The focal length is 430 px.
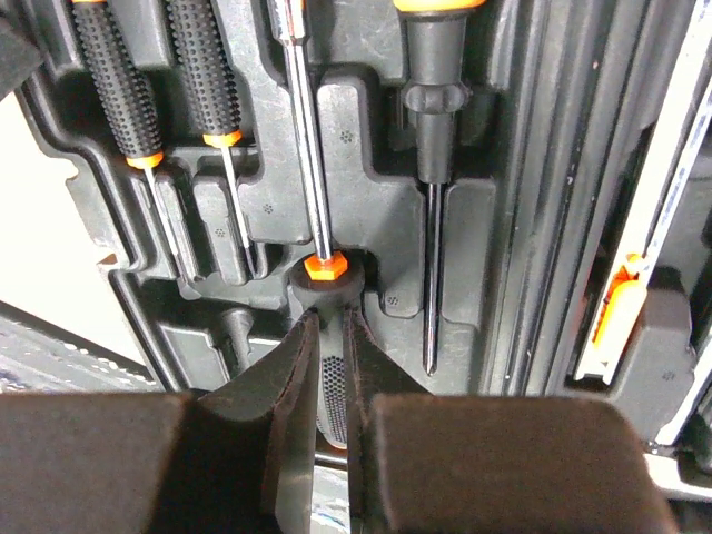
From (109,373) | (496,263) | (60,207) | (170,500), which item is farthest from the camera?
(109,373)

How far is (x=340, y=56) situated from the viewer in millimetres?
102

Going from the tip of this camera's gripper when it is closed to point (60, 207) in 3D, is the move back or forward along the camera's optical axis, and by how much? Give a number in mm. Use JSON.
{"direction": "forward", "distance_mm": 33}

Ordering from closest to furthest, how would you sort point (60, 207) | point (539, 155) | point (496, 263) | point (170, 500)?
point (170, 500)
point (539, 155)
point (496, 263)
point (60, 207)

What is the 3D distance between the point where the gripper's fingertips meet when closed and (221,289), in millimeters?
45

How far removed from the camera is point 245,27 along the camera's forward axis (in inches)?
3.85

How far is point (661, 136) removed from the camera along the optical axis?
9.2 cm

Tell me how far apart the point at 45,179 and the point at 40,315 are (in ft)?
0.326

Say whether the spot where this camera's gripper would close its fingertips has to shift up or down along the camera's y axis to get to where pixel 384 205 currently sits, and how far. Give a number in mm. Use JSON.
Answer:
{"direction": "up", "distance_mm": 35}

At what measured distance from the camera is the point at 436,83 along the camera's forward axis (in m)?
0.095

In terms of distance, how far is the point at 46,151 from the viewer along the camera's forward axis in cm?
12.7

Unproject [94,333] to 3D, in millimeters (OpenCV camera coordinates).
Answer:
(-142, 38, 235)

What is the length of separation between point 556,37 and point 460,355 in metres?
0.096

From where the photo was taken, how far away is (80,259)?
20.0 cm

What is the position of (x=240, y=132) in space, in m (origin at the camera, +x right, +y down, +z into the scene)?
(-0.031, -0.037, 0.121)

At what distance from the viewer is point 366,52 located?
0.330 feet

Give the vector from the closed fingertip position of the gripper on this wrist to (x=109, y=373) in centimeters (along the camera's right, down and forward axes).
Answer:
(-13.7, 4.5, 10.5)

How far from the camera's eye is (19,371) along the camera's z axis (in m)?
0.275

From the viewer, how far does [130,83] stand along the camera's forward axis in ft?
0.377

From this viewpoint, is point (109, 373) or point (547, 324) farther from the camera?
point (109, 373)

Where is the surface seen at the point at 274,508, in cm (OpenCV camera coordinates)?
(-1.1, 3.6, 6.2)

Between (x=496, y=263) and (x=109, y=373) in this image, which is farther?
(x=109, y=373)

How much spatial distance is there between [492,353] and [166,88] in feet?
0.414

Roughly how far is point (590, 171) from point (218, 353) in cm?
14.2

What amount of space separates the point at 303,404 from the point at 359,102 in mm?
68
